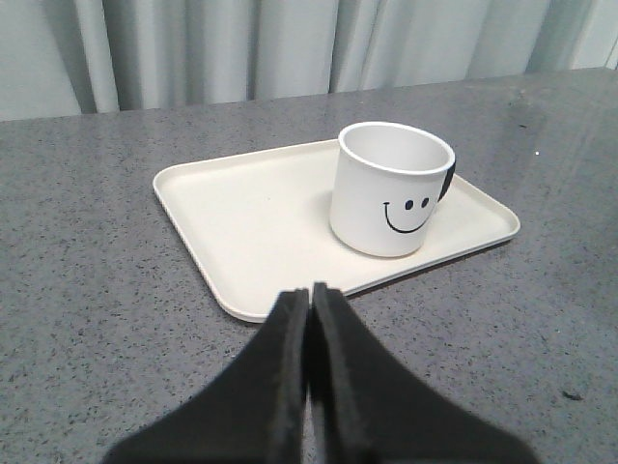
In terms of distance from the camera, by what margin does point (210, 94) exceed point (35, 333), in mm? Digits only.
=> 352
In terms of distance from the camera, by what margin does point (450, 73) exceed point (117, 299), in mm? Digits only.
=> 520
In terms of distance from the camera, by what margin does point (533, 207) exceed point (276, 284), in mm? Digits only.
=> 146
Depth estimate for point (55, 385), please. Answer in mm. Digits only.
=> 271
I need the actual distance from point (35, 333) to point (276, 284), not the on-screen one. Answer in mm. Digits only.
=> 159
